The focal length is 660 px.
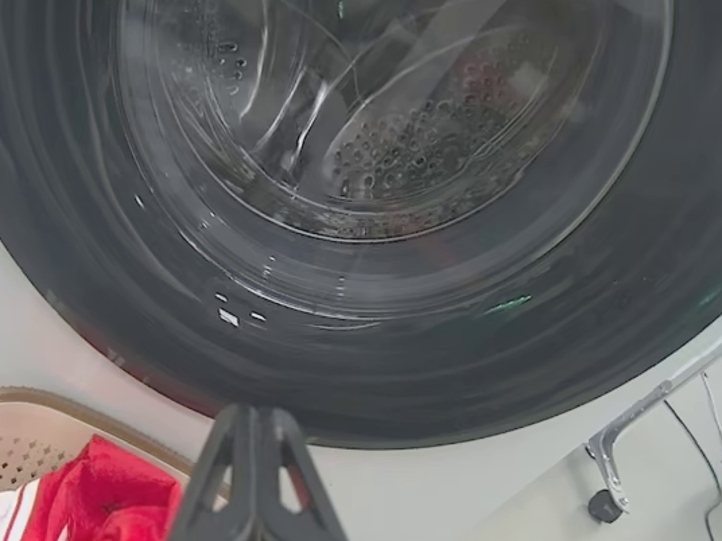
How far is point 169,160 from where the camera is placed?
0.370 meters

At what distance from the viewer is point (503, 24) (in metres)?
0.353

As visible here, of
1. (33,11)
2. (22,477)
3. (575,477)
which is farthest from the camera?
(575,477)

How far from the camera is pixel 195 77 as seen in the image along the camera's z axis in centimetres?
36.6

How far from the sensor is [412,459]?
0.471 meters

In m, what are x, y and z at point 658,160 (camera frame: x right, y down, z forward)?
(0.144, -0.053, 0.352)

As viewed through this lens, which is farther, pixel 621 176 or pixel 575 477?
pixel 575 477

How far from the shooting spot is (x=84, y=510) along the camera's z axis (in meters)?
0.406

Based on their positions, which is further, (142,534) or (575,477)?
(575,477)

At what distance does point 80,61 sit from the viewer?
0.313m

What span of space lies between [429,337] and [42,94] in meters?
0.247

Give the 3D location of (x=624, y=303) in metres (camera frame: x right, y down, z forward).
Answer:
(0.136, 0.019, 0.368)

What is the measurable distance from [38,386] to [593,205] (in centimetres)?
37.1

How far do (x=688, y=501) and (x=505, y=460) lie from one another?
112.6 centimetres

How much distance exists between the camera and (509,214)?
1.322 ft

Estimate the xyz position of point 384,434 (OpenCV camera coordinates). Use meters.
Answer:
(0.015, 0.101, 0.401)

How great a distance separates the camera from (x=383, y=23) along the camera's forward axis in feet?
1.172

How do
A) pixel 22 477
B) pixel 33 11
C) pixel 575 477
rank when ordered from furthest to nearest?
1. pixel 575 477
2. pixel 22 477
3. pixel 33 11

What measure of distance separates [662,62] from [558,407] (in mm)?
185

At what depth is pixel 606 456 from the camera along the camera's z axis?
3.823 ft

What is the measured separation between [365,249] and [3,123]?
0.222m

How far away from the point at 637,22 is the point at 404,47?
109 mm
